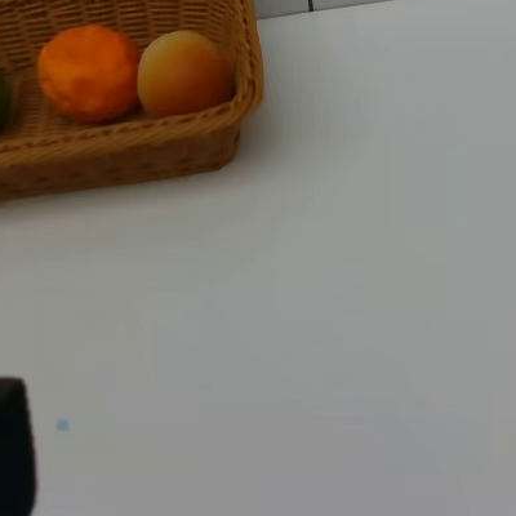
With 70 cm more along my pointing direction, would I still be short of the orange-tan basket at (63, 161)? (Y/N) N
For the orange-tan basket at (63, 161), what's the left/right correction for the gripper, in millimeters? 141 mm to the left
